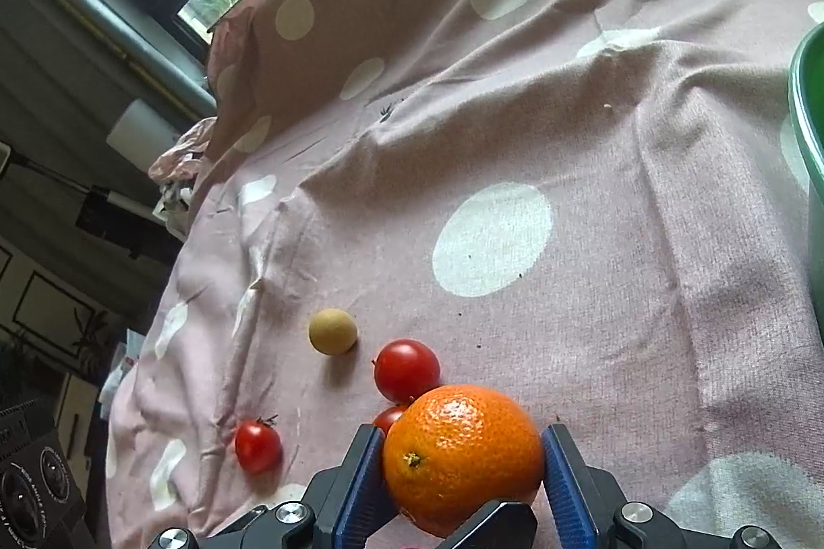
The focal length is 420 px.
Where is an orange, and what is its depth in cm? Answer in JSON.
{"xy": [462, 448], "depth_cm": 9.9}
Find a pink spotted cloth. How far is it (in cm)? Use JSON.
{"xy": [504, 128], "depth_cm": 22.1}
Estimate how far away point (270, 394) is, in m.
0.238
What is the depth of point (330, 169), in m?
0.279
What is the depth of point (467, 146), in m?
0.234
